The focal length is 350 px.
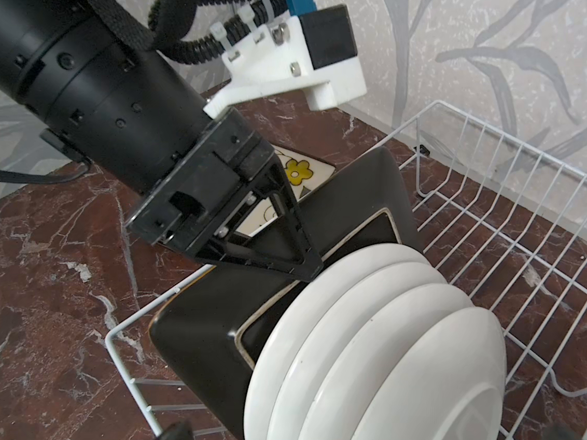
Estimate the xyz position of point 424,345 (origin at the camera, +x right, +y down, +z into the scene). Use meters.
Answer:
(0.077, 0.070, 0.191)

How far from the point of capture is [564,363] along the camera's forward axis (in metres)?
0.324

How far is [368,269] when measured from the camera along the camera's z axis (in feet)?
0.756

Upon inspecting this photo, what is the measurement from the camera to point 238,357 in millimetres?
218

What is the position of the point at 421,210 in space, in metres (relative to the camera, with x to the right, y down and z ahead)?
(0.188, -0.013, 0.487)

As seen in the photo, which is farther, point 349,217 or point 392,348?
point 349,217

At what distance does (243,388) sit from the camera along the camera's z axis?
0.739 ft

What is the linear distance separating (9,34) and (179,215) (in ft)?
0.272

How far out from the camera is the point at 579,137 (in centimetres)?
39.5

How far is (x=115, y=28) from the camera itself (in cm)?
16.5

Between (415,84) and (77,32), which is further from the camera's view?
(415,84)

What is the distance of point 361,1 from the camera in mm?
559

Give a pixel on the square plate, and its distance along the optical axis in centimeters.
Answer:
(199,346), 21.2 centimeters

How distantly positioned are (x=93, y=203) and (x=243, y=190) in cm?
49.4

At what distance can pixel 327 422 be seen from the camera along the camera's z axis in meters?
0.187

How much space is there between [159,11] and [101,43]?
1.29 inches

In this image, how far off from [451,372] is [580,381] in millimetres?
246

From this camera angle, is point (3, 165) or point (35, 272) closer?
point (35, 272)
